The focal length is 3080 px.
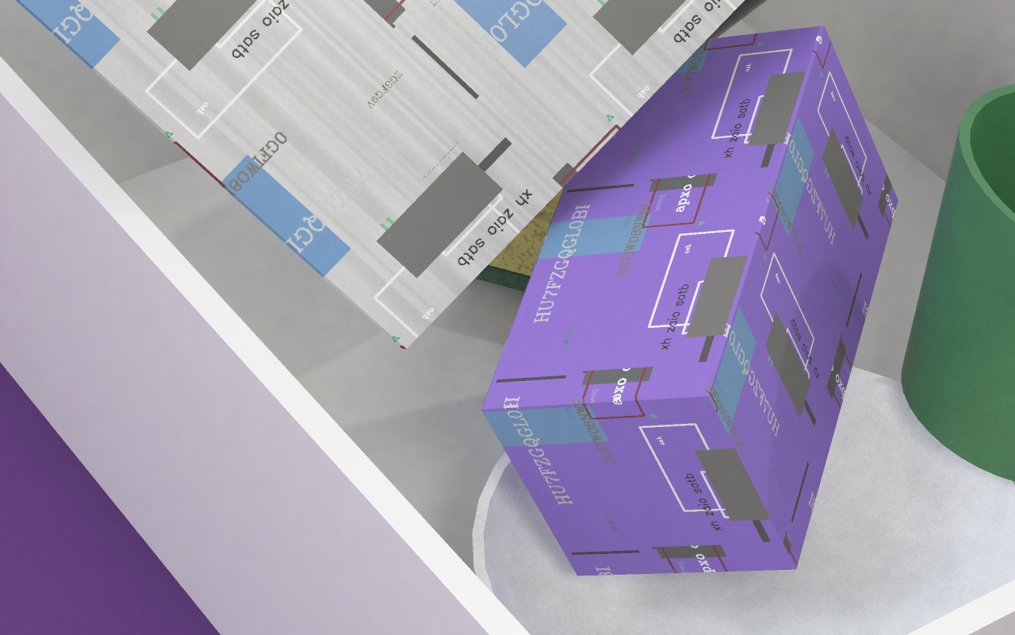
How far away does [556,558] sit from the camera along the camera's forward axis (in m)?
0.843

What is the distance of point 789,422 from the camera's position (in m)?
0.796

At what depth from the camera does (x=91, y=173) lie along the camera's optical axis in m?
0.810

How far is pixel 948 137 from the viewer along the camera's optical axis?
983mm

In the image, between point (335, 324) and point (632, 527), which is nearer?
point (632, 527)

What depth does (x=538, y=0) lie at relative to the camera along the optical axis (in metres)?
0.796

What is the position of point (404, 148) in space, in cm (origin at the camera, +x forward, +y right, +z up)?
(80.2, -2.7, 4.4)

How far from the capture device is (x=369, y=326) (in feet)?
3.091

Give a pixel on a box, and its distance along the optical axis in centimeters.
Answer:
(699, 316), 77.2 centimeters

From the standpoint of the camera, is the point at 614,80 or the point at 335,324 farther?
the point at 335,324

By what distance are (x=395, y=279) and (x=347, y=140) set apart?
40 millimetres

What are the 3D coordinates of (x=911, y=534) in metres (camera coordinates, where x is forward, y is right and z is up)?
(0.852, 0.112, -0.060)

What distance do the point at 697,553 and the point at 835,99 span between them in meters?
0.133

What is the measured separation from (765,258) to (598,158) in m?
0.066

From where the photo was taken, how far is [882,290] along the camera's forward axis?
952 mm

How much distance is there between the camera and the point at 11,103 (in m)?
0.834

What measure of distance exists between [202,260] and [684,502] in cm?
23.9

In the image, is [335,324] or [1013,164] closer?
[1013,164]
